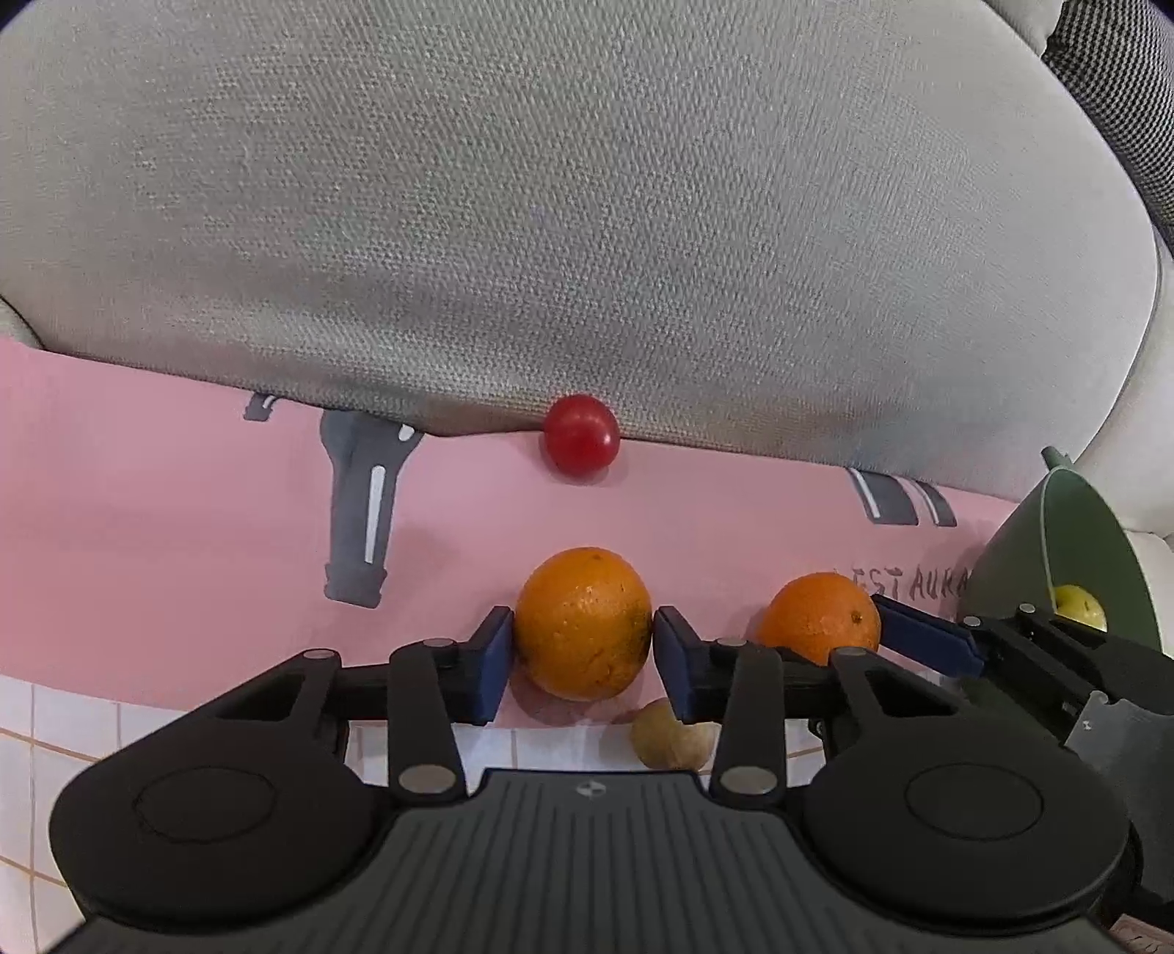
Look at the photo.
How broad is the red cherry tomato near (580,428)?
(A) 2 centimetres
(B) 8 centimetres
(C) 3 centimetres
(D) 5 centimetres
(C) 3 centimetres
Is the small tan oval fruit near (666,743) or is the red cherry tomato near (580,428) the farther one from the camera?
(A) the red cherry tomato
(B) the small tan oval fruit
(A) the red cherry tomato
